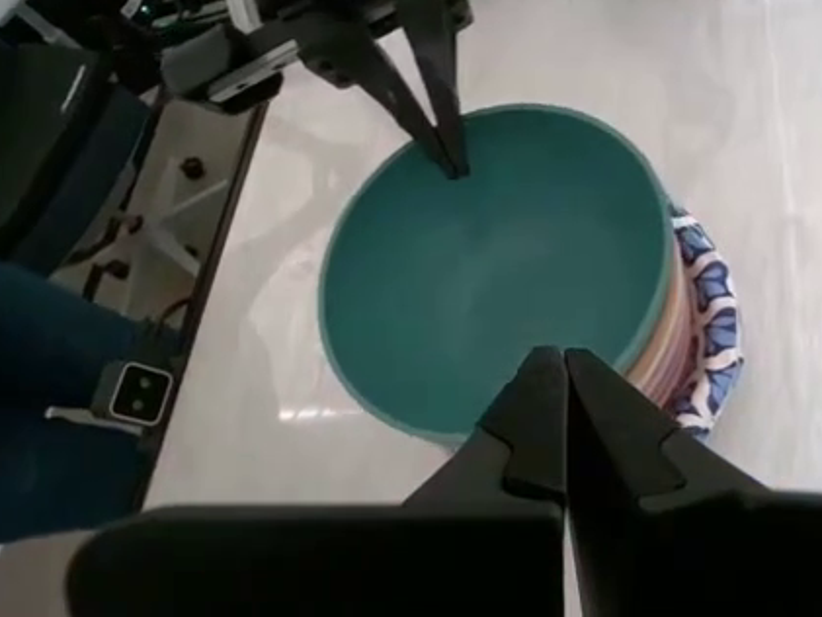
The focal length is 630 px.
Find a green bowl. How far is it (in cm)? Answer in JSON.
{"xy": [500, 262], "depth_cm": 30.6}
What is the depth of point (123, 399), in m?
0.503
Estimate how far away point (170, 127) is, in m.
2.133
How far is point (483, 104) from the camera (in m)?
0.522
